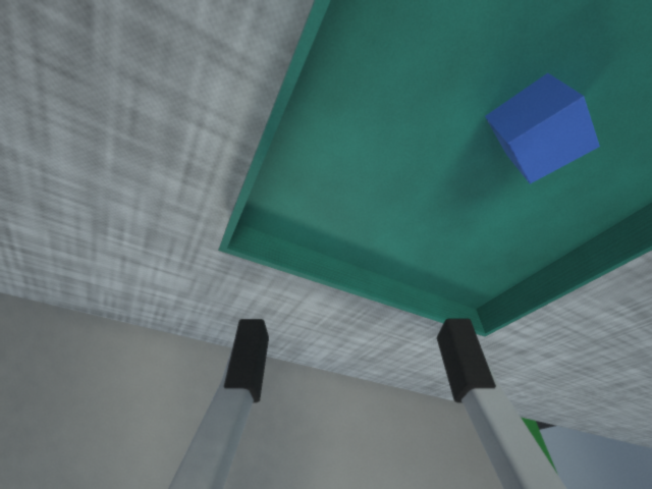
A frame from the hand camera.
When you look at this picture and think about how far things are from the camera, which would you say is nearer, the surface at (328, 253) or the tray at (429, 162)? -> tray at (429, 162)
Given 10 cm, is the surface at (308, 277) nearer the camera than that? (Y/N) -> N
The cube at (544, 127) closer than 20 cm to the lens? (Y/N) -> Y
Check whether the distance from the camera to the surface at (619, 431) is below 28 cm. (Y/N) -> N
